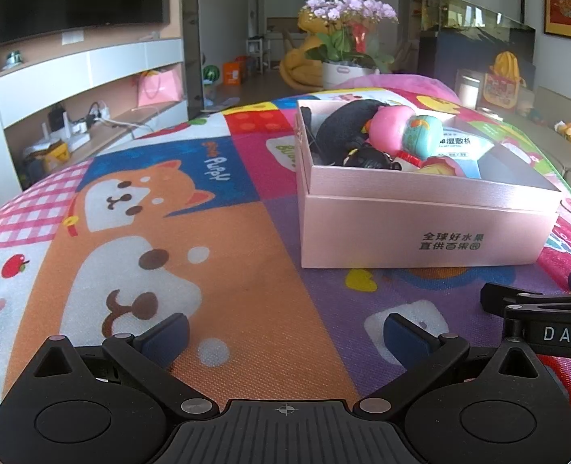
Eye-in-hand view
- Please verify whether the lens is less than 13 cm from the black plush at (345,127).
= No
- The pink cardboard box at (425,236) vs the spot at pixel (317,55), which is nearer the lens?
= pink cardboard box at (425,236)
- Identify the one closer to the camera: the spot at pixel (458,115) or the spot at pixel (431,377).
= spot at pixel (431,377)
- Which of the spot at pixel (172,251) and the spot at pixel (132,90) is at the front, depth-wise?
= spot at pixel (172,251)
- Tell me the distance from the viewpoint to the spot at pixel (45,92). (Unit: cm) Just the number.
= 85
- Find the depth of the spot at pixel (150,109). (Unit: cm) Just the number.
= 181
